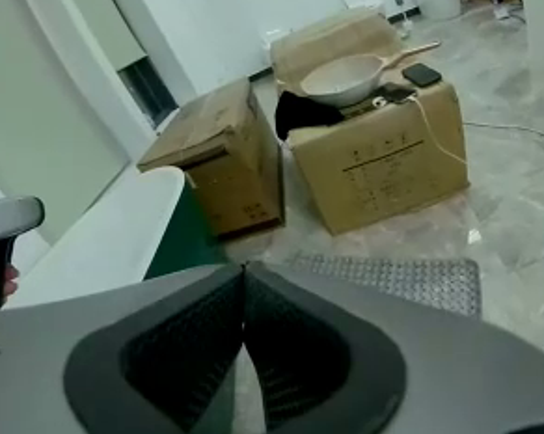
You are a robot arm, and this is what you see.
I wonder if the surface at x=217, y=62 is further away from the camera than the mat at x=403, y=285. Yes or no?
yes
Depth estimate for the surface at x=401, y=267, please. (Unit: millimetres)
It's 933 millimetres away.
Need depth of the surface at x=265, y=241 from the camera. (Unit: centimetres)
Roughly 130.1 centimetres from the viewpoint.
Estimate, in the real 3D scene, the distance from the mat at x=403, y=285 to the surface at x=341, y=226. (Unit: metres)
It's about 0.322 metres.
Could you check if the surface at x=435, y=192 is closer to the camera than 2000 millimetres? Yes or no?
yes
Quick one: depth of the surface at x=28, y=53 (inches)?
I'd say 36.2 inches.
